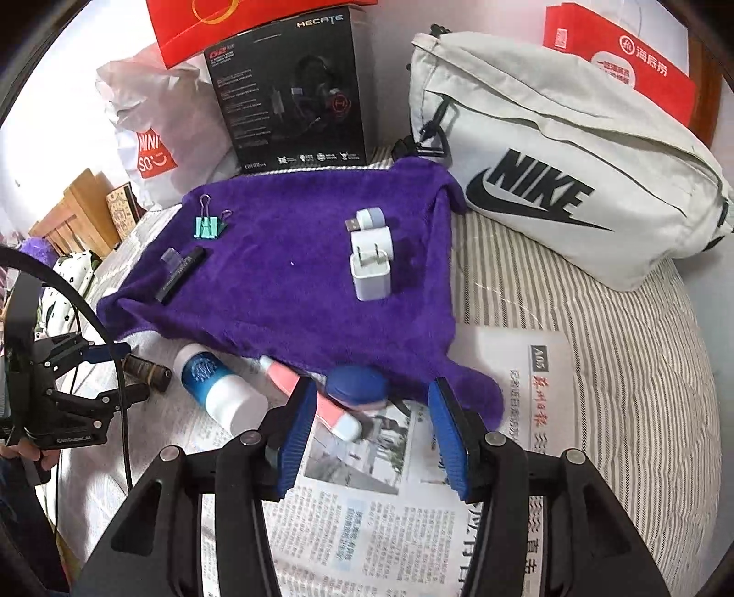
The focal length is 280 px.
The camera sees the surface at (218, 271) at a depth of 0.26 m.
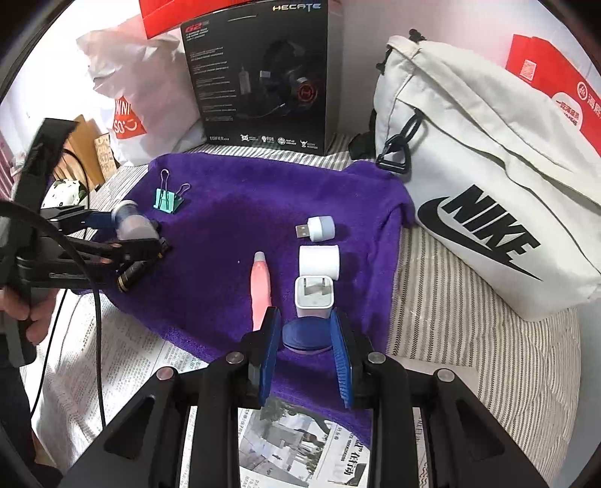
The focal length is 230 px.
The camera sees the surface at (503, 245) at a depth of 0.15 m.
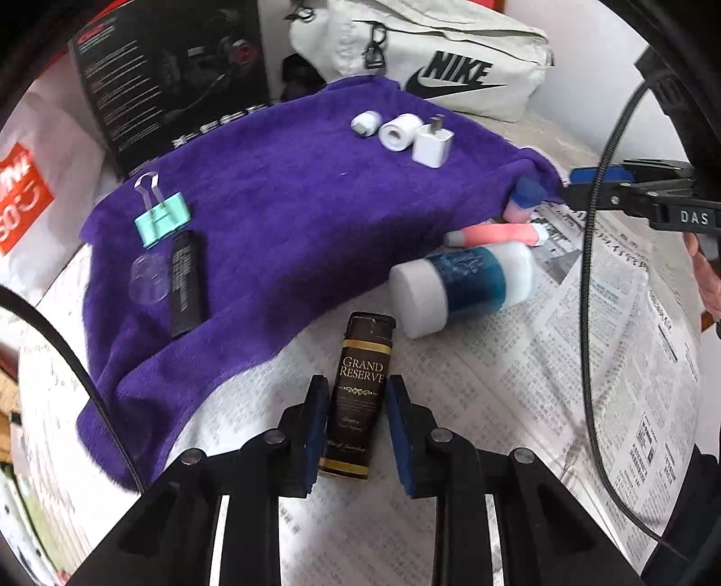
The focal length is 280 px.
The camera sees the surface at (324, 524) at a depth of 0.10 m.
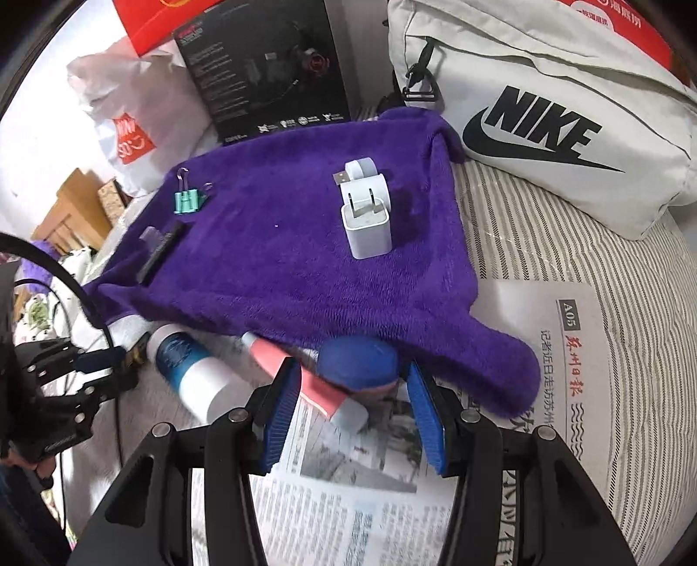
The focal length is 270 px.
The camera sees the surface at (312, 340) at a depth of 0.14 m.
